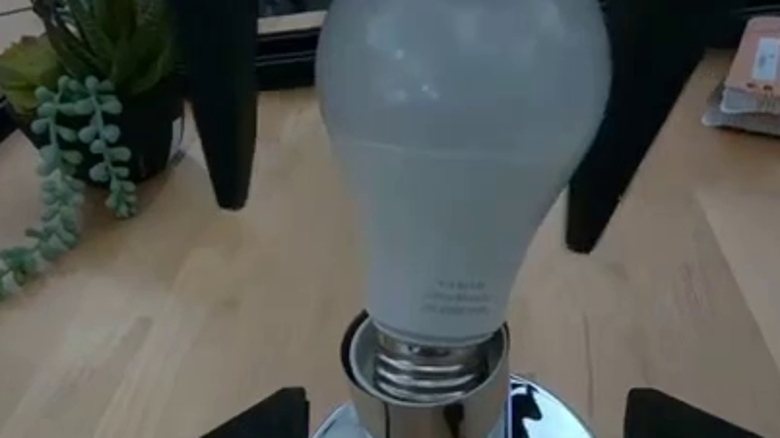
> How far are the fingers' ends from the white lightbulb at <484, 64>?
5.7 cm
